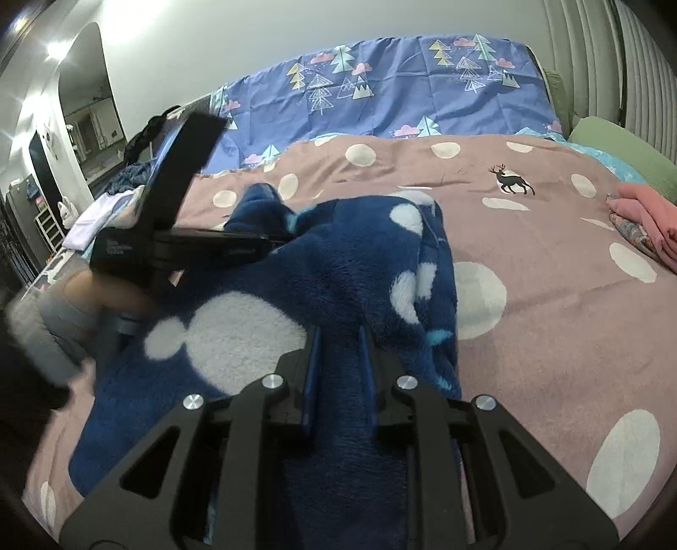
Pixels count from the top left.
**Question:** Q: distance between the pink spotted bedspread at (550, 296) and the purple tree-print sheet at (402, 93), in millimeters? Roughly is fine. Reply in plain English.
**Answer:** Taking depth into account, the pink spotted bedspread at (550, 296) and the purple tree-print sheet at (402, 93) are 909 millimetres apart.

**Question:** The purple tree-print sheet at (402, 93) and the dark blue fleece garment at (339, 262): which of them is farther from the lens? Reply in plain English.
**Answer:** For the purple tree-print sheet at (402, 93) versus the dark blue fleece garment at (339, 262), the deeper object is the purple tree-print sheet.

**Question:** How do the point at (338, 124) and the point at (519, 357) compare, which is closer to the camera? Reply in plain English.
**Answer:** Depth-wise, of the point at (338, 124) and the point at (519, 357), the nearer is the point at (519, 357).

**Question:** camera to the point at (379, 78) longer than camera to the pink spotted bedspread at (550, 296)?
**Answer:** Yes

